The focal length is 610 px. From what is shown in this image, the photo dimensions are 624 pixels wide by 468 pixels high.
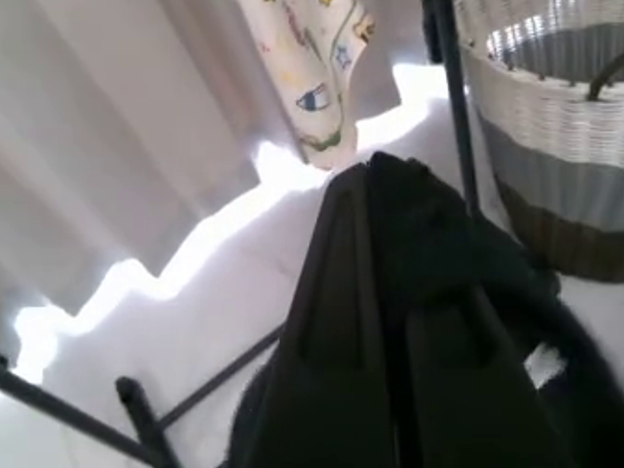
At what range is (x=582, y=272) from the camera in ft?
3.429

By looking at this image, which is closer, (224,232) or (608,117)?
(608,117)

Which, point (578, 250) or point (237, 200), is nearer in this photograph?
point (578, 250)

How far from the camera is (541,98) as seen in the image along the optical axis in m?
0.746

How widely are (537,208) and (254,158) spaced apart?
2.048 ft

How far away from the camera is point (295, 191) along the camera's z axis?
4.280ft

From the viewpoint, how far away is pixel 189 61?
3.518 ft

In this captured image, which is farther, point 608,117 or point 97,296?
point 97,296

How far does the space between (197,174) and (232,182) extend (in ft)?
0.307

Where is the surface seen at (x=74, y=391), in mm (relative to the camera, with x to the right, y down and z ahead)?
(-459, 303, 1184)

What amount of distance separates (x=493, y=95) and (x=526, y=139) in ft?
0.253

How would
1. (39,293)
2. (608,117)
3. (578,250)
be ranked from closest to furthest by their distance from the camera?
(608,117) < (578,250) < (39,293)

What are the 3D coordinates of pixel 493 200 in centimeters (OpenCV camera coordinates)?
(33.7, -6.3, 112.1)

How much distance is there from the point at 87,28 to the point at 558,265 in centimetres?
88.3

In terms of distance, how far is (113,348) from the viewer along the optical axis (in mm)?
1212

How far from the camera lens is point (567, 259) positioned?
103.3 cm

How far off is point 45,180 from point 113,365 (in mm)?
384

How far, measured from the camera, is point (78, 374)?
120.1 centimetres

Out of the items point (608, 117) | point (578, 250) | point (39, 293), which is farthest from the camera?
point (39, 293)

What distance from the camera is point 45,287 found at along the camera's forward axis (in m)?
1.227

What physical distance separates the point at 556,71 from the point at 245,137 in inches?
24.59

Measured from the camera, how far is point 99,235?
121.2 cm

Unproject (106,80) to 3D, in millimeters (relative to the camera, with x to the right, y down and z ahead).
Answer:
(-350, -261, 1010)
